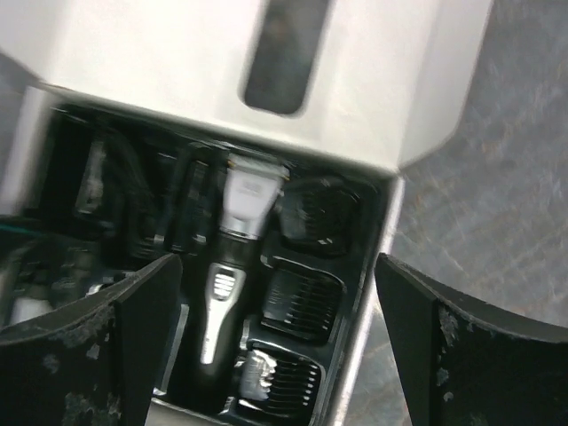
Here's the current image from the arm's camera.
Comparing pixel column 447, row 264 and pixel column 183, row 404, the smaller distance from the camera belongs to pixel column 183, row 404.
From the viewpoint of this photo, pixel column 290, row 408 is 0.24 meters away.
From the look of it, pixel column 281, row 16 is 0.23 meters from the camera.
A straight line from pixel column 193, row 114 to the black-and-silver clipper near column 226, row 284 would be 0.12 meters long.
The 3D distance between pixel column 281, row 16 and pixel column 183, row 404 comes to 0.28 meters.
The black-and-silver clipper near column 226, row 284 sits 0.24 meters from the camera.
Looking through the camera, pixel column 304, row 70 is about 0.23 meters away.
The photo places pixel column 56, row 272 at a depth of 0.25 meters.
